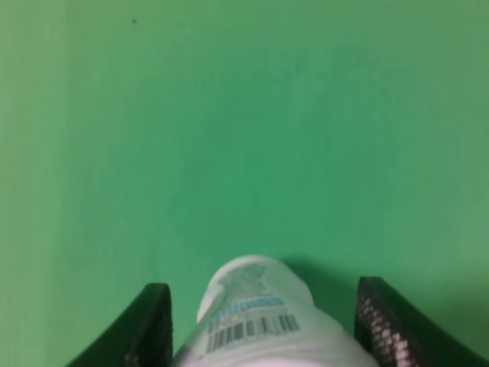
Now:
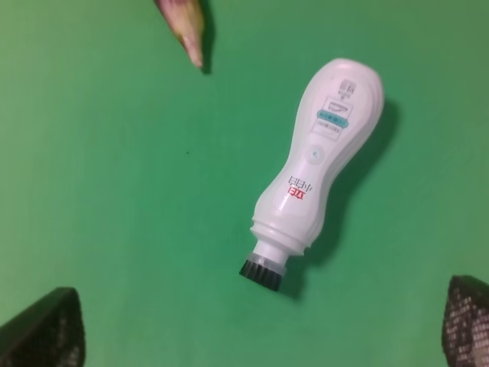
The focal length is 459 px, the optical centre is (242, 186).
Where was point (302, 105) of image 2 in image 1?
out of view
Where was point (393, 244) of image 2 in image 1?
[445, 161]
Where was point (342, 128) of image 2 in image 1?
out of view
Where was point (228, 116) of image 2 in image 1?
out of view
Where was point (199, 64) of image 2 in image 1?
out of view
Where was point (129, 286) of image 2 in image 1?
[70, 218]
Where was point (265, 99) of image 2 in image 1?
out of view
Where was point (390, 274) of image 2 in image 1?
[434, 205]
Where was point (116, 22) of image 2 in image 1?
out of view
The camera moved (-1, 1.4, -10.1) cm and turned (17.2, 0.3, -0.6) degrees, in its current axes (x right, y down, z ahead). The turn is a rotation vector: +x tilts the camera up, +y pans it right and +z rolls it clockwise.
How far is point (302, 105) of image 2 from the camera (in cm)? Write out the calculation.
Same point in image 1: out of view, so can't triangulate
Estimated depth ~ 28.9 cm
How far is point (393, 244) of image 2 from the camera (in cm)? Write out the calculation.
Same point in image 1: (445, 161)
Lens distortion: small
Without the rotation = (445, 161) rotated by (-17.2, -0.3, 0.6) degrees = (448, 303)
Shift in y = 303 - 244 = 59 px
Pixels from centre = 303 - 186 = 117 px
Depth = (focal length * move down - pixels from centre * move ahead) / shift = (459 * 1.4 - 117 * (-10.1)) / 59 = (642.6 - (-1181.7)) / 59 = 1824.3 / 59 = 30.9 cm
